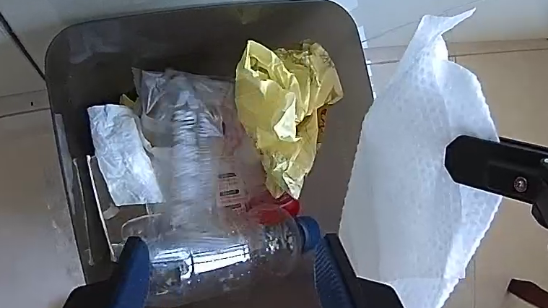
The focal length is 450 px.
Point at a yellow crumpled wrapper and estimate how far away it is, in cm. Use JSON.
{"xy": [286, 104], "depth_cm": 28.7}
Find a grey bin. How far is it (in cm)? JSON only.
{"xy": [62, 75], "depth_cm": 25.1}
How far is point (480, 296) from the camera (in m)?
0.835
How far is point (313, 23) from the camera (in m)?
0.288
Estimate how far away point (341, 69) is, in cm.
29.2
